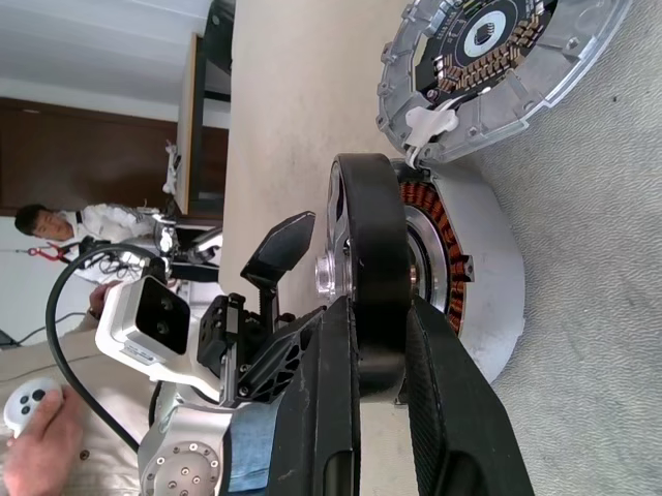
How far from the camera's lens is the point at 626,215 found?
0.105 m

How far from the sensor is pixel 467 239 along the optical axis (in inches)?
4.97

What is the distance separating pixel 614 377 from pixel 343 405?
0.275ft

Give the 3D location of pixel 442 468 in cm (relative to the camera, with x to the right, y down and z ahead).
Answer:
(1.7, 3.3, 6.0)

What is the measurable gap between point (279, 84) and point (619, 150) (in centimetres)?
36.4

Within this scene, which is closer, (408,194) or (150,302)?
(408,194)

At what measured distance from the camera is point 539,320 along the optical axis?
0.125m

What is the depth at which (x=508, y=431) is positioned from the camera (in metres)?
0.063

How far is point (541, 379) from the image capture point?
0.124 metres

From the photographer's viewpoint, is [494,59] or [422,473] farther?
[494,59]

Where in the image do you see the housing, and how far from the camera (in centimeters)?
[486,290], 12.6 centimeters

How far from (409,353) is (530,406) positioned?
0.069m

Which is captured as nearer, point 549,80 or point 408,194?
point 549,80

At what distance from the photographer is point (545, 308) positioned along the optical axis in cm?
12.4

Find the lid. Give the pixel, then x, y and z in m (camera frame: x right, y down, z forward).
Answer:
[497,62], at (0.052, -0.057, 0.123)

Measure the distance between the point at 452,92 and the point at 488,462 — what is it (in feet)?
0.384

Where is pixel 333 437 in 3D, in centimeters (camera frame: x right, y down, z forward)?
(0.1, 2.8, 6.1)

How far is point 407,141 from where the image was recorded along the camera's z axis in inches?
5.70

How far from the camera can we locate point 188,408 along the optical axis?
27.0cm
